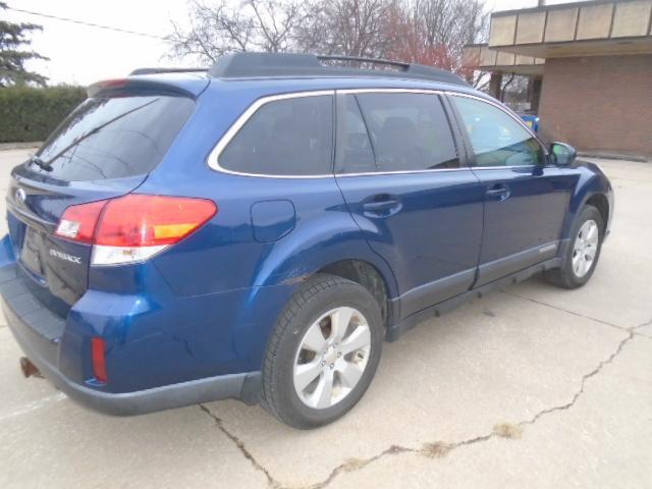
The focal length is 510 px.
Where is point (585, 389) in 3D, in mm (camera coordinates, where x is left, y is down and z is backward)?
(-1512, 847, -2971)

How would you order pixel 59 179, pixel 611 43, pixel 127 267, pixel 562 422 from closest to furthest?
1. pixel 127 267
2. pixel 59 179
3. pixel 562 422
4. pixel 611 43

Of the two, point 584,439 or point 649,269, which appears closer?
point 584,439

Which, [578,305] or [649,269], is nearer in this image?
[578,305]

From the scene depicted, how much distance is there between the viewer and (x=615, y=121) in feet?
60.0

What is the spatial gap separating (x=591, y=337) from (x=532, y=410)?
1.20 metres

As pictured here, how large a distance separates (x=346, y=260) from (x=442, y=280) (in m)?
0.87

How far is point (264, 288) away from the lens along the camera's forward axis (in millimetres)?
2166

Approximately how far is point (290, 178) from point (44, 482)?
1688mm

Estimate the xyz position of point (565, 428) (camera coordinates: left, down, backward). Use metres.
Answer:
(-1.23, 0.94, -2.61)

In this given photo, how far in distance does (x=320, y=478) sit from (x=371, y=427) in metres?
0.45

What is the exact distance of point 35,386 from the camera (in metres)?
2.91

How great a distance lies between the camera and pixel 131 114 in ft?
7.55

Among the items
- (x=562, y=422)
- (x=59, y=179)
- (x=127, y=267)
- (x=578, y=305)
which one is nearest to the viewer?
(x=127, y=267)

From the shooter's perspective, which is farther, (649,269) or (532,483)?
(649,269)

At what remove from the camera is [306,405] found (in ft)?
8.02

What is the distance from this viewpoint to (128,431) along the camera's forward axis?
256cm

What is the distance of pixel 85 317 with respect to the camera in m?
1.90

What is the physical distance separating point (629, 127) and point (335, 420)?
19394 millimetres

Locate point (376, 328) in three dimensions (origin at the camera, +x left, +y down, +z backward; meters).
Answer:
(-0.27, 0.45, -2.70)

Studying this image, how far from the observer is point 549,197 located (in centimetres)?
390

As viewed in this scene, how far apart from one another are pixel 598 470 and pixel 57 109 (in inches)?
897

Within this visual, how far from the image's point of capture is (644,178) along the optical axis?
1283 cm
